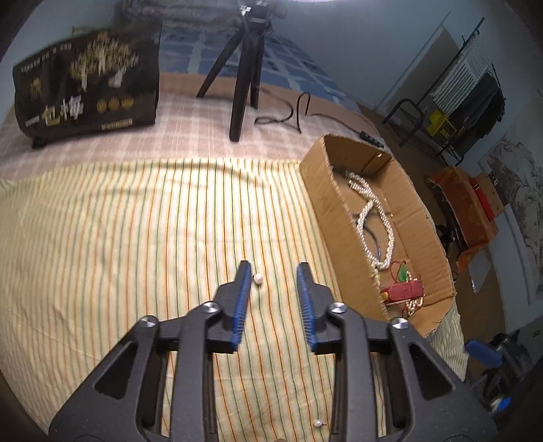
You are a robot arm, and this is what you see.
point (129, 231) depth beyond point (124, 328) (cm) = 4
point (444, 219) depth beyond point (272, 336) (cm) = 102
point (185, 290) camera distance (cm) = 15
depth to point (101, 180) (cm) = 17
